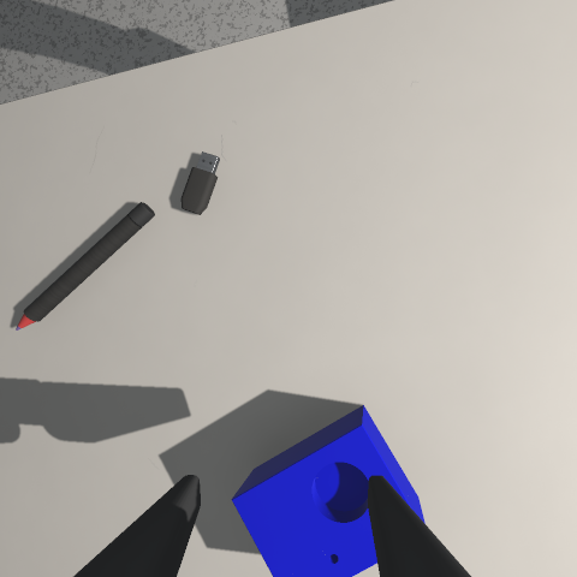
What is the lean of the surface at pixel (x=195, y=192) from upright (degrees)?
90 degrees
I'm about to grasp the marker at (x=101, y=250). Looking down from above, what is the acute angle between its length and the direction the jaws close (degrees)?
41 degrees
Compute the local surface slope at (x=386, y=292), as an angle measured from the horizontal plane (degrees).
0 degrees
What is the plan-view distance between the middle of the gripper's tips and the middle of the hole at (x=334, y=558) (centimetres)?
5.6 centimeters
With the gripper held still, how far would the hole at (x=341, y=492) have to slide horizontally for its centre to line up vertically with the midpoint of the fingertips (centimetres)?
2.8 centimeters
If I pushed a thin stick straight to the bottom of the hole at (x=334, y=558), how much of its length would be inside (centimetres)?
0.5 centimeters
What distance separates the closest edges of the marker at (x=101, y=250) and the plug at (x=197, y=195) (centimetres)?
2.0 centimeters
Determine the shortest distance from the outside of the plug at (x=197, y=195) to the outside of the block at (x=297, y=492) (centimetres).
16.2 centimeters
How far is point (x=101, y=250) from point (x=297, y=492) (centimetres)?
19.8 centimeters
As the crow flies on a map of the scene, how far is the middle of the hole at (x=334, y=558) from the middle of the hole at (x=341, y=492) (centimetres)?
3.4 centimeters
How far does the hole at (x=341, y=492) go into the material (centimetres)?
1.2 centimeters
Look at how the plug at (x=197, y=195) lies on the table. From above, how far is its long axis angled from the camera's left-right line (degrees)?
70 degrees
